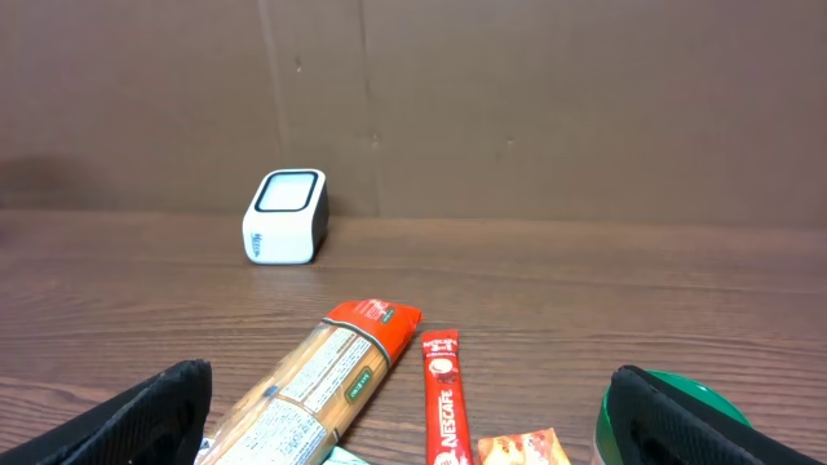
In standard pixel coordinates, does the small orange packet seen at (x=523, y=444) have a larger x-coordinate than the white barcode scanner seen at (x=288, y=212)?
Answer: Yes
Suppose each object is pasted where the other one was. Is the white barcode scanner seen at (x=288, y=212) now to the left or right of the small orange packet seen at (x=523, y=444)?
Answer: Right
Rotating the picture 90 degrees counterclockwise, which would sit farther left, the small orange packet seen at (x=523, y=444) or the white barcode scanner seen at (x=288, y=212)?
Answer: The white barcode scanner
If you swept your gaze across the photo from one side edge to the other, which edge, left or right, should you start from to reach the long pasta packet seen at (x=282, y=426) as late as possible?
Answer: Right
